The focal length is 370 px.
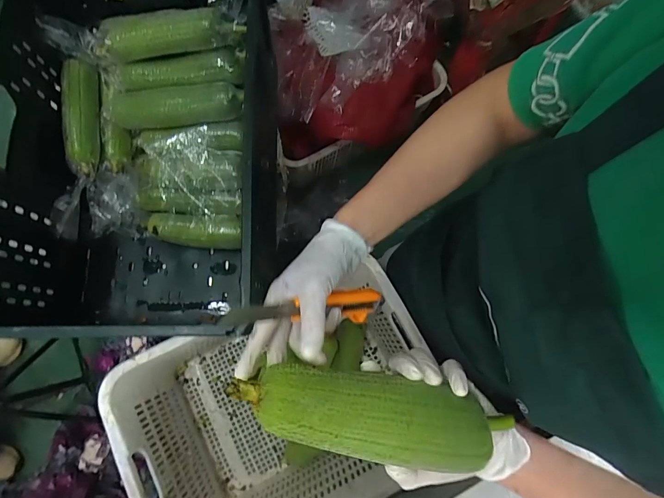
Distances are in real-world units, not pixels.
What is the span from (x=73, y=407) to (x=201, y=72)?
3.359 feet

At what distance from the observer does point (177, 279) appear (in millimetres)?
698

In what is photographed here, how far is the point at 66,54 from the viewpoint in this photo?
1.824ft

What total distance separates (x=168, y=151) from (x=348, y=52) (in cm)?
43.8

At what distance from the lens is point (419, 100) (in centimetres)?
92.2

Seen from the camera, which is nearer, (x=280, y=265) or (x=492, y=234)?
(x=492, y=234)

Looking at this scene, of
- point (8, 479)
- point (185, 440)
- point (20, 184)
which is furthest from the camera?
point (8, 479)

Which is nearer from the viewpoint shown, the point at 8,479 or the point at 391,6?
the point at 391,6

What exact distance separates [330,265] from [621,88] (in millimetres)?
221

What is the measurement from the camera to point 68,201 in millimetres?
599

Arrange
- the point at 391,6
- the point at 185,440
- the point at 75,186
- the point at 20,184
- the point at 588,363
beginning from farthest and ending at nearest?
the point at 185,440 > the point at 391,6 > the point at 75,186 > the point at 20,184 > the point at 588,363

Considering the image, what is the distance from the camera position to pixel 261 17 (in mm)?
568

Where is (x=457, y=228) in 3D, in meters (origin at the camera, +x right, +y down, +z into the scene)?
(0.156, -0.027, 0.482)

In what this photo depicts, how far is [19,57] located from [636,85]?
0.717 metres

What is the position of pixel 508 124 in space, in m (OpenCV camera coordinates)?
(0.153, -0.111, 0.335)

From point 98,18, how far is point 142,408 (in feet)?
2.398

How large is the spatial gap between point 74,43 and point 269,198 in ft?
1.551

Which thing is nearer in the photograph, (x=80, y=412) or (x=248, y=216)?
(x=248, y=216)

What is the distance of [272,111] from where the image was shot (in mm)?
827

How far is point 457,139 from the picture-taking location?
0.339 m

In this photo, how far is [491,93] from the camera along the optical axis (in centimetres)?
33.1

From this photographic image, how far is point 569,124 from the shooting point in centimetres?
25.9

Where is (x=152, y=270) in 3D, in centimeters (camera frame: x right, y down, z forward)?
(-35.2, 4.1, 69.5)
